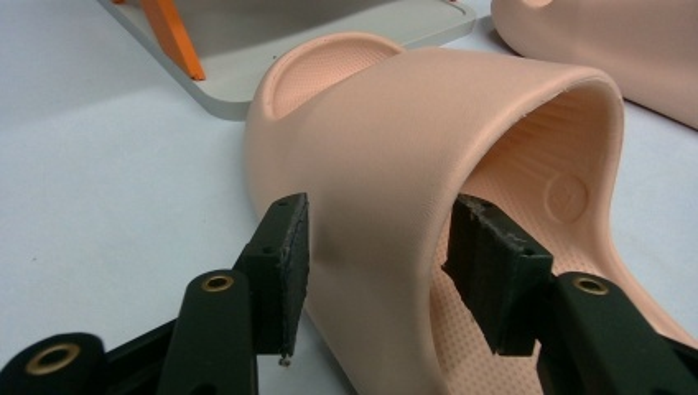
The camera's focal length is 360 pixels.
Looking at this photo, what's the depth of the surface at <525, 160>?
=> 14.1 centimetres
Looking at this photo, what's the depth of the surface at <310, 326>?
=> 12.4 centimetres
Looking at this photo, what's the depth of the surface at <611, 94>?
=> 10.6 centimetres
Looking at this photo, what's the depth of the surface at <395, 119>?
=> 8.4 centimetres
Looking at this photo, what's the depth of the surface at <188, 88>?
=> 19.7 centimetres
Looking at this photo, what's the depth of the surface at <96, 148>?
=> 16.7 centimetres
